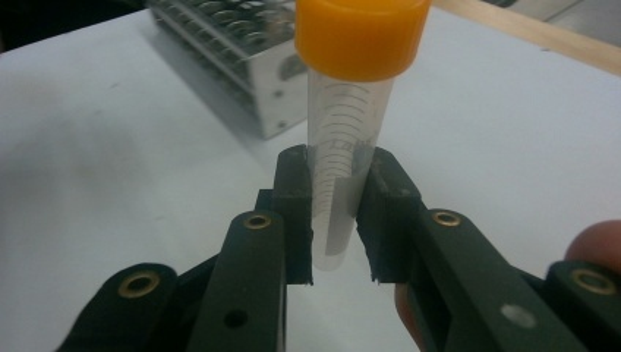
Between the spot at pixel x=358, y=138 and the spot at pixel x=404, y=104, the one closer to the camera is the spot at pixel x=358, y=138.
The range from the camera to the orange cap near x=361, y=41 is 4.4 cm.
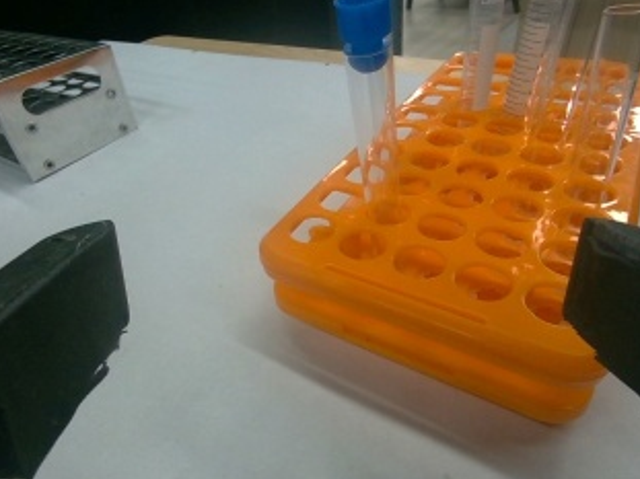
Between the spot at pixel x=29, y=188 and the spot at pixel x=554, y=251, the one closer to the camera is the spot at pixel x=554, y=251.
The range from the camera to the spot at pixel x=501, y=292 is 14.7 cm.
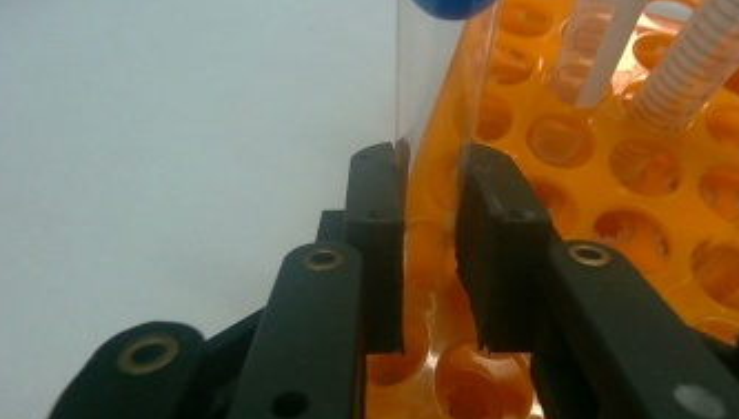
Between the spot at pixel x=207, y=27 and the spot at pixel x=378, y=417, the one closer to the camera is the spot at pixel x=378, y=417.
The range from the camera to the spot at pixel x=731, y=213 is 11.5 cm.
